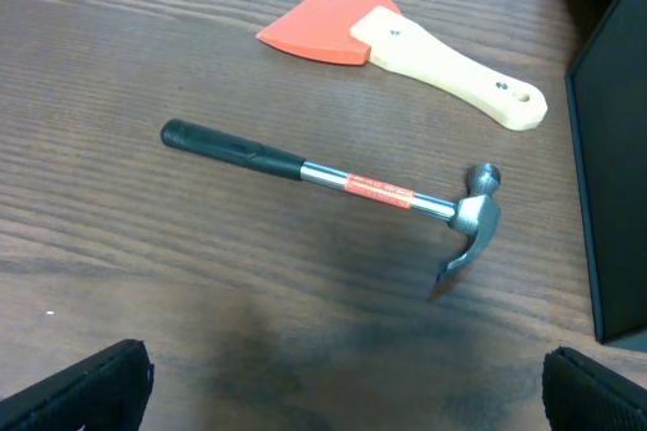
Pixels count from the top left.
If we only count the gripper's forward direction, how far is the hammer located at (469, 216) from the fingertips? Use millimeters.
106 millimeters.

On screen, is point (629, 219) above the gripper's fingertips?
Yes.

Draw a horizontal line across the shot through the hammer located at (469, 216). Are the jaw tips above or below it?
Below.

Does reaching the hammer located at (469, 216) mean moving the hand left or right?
Right.

